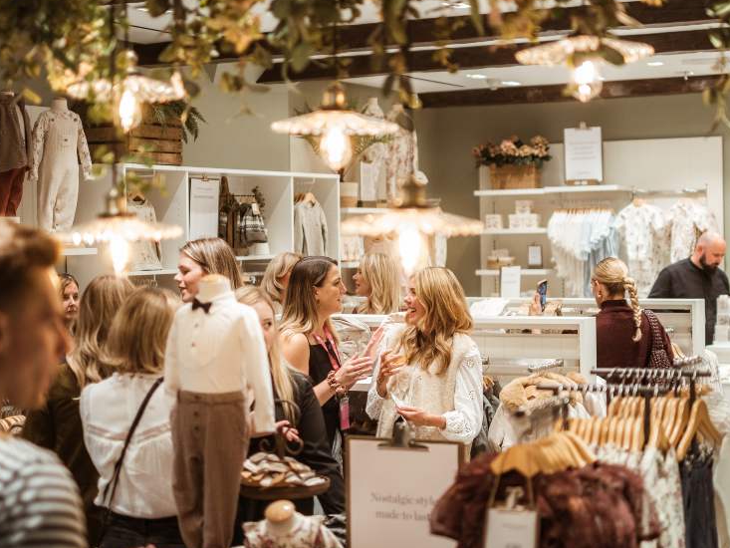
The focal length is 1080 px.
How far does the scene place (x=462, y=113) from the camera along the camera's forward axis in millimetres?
12807

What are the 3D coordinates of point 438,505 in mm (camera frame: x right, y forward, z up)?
(156, 2277, -488)

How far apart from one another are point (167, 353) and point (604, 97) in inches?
381

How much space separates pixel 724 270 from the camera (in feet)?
37.7

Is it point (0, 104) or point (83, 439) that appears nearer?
point (83, 439)

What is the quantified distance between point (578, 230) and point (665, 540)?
8.84 metres

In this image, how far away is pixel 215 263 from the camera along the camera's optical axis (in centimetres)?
480

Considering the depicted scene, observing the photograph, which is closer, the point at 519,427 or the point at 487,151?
the point at 519,427

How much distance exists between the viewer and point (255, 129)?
9.47 m

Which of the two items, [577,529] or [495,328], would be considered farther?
[495,328]

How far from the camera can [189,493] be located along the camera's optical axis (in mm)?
2680

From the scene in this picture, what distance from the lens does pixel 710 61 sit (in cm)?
922

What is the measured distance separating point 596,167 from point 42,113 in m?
6.89

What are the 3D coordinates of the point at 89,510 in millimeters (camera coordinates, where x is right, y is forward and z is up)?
(-897, 3562, -770)

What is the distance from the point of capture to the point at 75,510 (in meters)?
1.47

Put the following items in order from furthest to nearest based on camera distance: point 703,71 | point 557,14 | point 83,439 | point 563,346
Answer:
point 703,71, point 563,346, point 83,439, point 557,14

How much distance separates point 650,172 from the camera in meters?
11.8

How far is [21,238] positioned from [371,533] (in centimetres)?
155

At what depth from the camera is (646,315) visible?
6089 mm

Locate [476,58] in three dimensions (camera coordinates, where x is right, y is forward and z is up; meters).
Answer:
(0.92, 8.85, 1.78)

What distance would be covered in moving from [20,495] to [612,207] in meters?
10.9

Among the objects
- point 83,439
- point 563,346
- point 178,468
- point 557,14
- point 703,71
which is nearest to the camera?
point 557,14

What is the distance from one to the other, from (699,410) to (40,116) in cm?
483
